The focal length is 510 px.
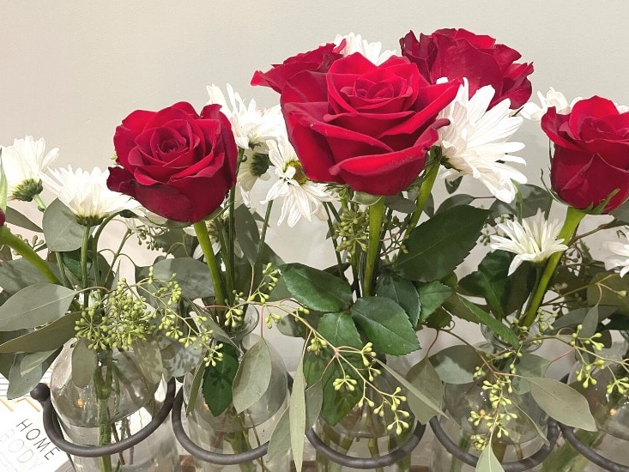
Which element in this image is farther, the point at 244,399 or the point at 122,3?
the point at 122,3

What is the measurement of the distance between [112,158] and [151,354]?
206 millimetres

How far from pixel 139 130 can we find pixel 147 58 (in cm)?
28

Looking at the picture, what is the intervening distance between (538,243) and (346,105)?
268 mm

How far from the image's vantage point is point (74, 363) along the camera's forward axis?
52 cm

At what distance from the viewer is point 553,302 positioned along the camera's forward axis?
584 millimetres

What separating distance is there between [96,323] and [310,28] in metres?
0.42

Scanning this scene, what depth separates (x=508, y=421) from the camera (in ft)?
1.92

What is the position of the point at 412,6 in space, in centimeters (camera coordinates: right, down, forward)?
(12, -28, 61)

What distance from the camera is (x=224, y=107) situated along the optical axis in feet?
1.64

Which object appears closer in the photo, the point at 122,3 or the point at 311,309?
the point at 311,309

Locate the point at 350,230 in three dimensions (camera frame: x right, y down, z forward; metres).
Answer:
(0.03, -0.01, 0.47)

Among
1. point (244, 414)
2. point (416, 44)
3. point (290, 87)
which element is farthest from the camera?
point (244, 414)

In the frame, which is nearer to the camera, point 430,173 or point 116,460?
point 430,173

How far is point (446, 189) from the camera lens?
66 cm

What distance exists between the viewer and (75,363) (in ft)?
1.69

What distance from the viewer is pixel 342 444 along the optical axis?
0.60 metres

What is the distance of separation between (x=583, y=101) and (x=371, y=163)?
223 mm

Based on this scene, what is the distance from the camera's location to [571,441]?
1.90 feet

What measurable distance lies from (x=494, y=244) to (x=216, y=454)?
0.37 meters

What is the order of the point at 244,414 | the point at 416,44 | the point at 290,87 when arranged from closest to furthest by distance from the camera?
the point at 290,87 < the point at 416,44 < the point at 244,414

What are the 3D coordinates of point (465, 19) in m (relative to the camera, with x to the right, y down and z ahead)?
(0.18, -0.26, 0.61)

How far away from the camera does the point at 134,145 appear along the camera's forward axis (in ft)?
1.40
